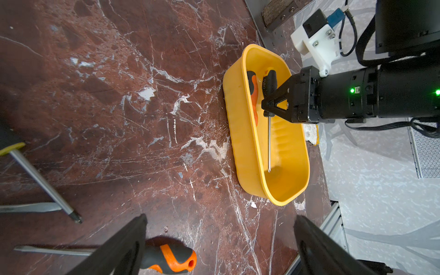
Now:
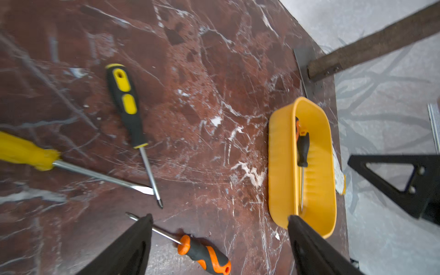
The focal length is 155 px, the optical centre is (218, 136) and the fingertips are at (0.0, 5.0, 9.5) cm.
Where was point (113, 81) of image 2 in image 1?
out of view
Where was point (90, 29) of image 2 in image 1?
out of view
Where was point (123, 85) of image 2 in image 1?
out of view
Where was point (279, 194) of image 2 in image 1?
[245, 162]
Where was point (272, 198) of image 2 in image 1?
[239, 169]
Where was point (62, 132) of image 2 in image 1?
out of view
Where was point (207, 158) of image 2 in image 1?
[144, 143]
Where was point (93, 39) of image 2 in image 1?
out of view
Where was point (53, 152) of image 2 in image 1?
out of view
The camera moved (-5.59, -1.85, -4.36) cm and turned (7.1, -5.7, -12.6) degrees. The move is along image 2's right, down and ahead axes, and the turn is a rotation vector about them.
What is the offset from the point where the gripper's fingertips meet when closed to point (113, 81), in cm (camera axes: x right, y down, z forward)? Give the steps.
Same point in image 1: out of view, so can't triangulate
Estimated depth ≈ 15.4 cm
Right of the camera ≈ -10.5 cm
Down from the camera ≈ -5.2 cm
From the fingertips = (right, down, depth) − fingertips = (-10.5, -5.2, 15.4) − (0.0, 5.0, 9.5) = (-10.5, -10.2, 5.9) cm
Between the fingers? no
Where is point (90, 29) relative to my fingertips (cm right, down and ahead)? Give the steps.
Same point in image 1: out of view, so can't triangulate
Estimated depth ≈ 16.7 cm
Right of the camera ≈ -13.9 cm
Down from the camera ≈ -10.9 cm
From the fingertips = (right, down, depth) − fingertips = (-13.9, -10.9, 16.7) − (0.0, 5.0, 9.5) = (-13.9, -15.9, 7.2) cm
Between the fingers? no
